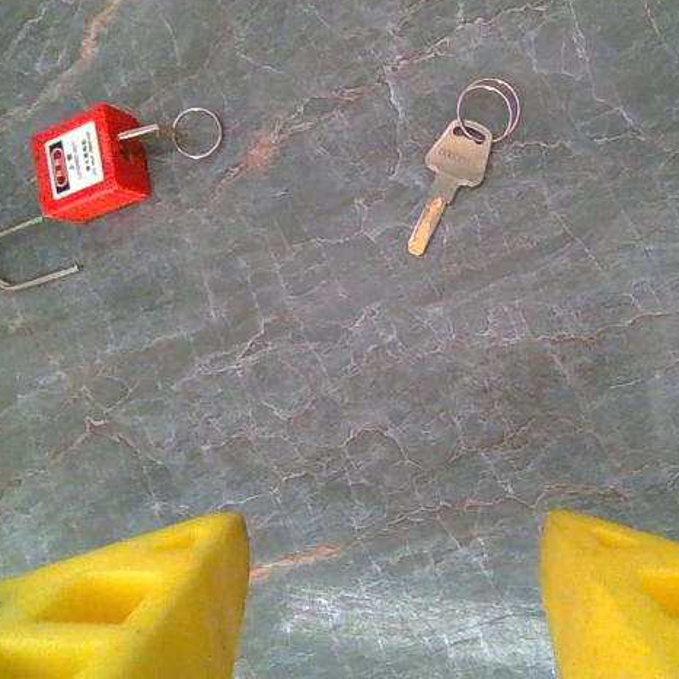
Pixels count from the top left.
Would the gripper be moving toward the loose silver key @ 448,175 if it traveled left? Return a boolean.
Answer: false
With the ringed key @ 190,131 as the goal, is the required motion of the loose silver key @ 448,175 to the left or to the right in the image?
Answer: left
